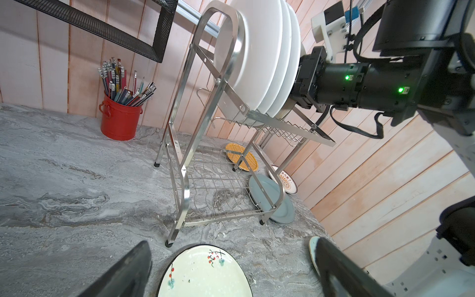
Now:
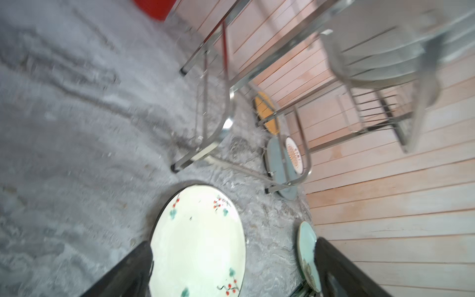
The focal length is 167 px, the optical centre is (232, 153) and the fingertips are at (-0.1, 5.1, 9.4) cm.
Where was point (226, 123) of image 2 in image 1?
[185, 194]
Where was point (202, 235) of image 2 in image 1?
[204, 292]
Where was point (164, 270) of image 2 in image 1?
out of view
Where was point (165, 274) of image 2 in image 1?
out of view
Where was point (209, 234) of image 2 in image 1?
[210, 289]
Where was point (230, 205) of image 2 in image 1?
[224, 253]
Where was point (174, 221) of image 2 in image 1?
[174, 289]
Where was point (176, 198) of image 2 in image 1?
[170, 268]
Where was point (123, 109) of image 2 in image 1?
[115, 216]
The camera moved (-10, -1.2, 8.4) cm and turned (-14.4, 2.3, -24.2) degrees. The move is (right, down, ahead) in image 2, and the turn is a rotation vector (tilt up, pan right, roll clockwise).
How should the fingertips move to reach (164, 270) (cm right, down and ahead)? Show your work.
Match in image 1: out of view, so can't triangulate
Estimated depth ≈ 22.5 cm
Right of the camera ≈ -9.2 cm
Down from the camera ≈ 14.8 cm
From the fingertips = (right, down, depth) − fingertips = (-9.2, 14.8, 22.5) − (-0.1, 5.1, 9.4) = (-9.1, 9.7, 13.1) cm
Would the fingertips close on that exact spot? no
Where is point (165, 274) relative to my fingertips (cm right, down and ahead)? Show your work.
Match in image 1: out of view, so can't triangulate
Estimated depth ≈ 22.5 cm
Right of the camera ≈ -9.0 cm
Down from the camera ≈ 15.3 cm
From the fingertips = (right, down, depth) − fingertips = (-9.0, 15.3, 22.5) − (-0.1, 5.1, 9.4) = (-8.9, 10.2, 13.1) cm
Would the fingertips close on that exact spot? no
